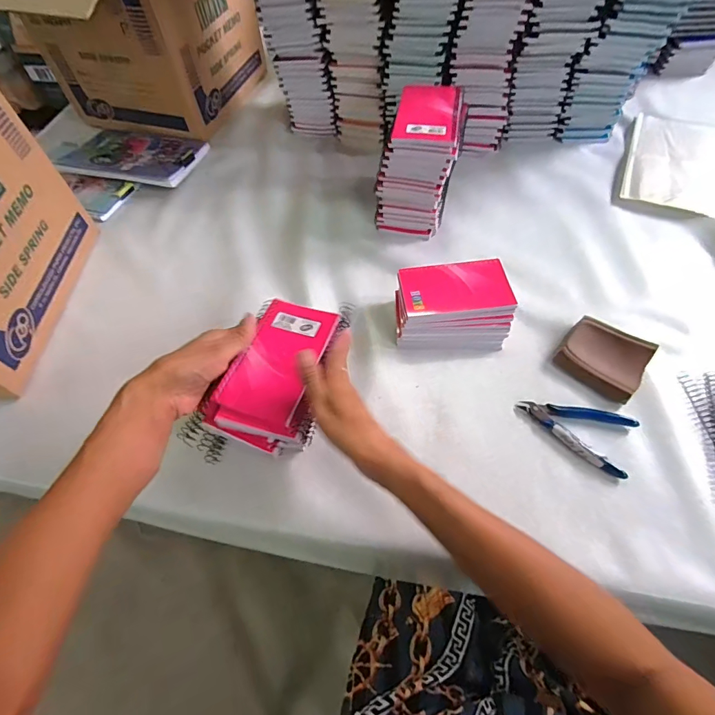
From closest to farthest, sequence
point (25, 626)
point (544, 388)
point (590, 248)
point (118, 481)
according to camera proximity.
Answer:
point (25, 626) → point (118, 481) → point (544, 388) → point (590, 248)

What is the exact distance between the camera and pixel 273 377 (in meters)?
0.389

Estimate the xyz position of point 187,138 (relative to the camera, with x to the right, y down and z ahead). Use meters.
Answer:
(-0.329, -0.425, 0.782)

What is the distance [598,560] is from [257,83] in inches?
42.49

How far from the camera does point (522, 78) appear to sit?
0.667 meters

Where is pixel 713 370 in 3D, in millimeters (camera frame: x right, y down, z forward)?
(415, 16, 471)

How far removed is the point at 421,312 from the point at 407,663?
1.315 ft

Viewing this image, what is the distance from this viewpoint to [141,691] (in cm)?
100.8

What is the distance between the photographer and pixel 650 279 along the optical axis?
578 mm

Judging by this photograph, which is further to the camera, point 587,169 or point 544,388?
point 587,169

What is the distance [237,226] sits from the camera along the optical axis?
2.122 ft

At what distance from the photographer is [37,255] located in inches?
20.82

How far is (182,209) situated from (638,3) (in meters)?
0.733

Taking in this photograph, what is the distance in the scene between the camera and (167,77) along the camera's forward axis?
27.42 inches

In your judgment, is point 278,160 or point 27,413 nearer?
point 27,413

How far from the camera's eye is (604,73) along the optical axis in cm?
64.5

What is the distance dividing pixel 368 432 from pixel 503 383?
0.746 ft

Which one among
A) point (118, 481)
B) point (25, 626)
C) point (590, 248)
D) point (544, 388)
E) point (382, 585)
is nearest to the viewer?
point (25, 626)

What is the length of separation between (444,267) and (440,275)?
16 millimetres

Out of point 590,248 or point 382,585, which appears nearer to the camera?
point 382,585

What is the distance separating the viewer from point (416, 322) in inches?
19.38

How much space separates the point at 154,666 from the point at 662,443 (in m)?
1.252

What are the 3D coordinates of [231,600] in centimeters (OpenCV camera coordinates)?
(-33.9, 65.4, 108.6)
